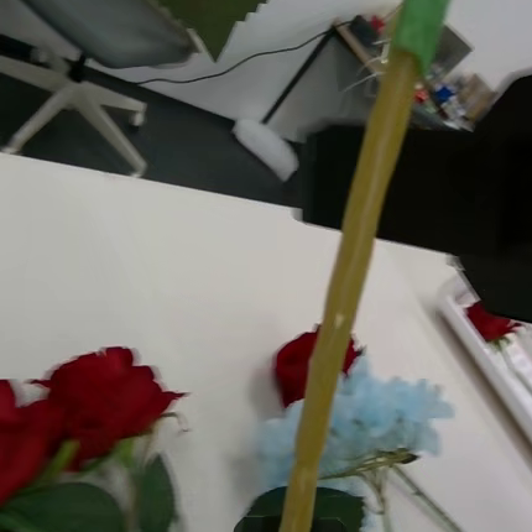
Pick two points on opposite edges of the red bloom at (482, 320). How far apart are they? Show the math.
Actual size: about 7.1 cm
Edge pixels: (466, 312), (506, 333)
Apparent size = sqrt((506 - 466)^2 + (333 - 312)^2) = 45 px
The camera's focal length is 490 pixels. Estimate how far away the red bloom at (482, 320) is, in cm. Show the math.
Distance = focal length * actual size / apparent size = 490 * 7.1 / 45 = 77.3 cm
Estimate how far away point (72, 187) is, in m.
0.461
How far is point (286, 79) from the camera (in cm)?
246.2
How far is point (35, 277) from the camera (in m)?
0.374
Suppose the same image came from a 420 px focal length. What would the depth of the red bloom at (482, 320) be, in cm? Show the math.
Distance = focal length * actual size / apparent size = 420 * 7.1 / 45 = 66.3 cm
